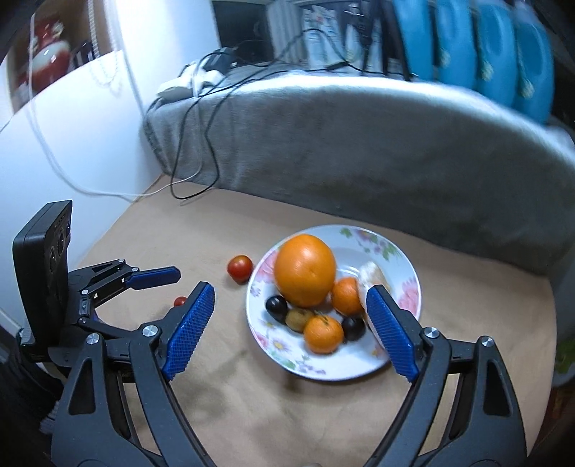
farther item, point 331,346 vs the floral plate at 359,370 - Point 331,346
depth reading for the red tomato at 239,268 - 25.6 centimeters
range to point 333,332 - 17.4 centimeters
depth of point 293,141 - 26.9 centimeters
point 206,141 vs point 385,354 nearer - Point 385,354
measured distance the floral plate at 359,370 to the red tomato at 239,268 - 17.3 centimeters
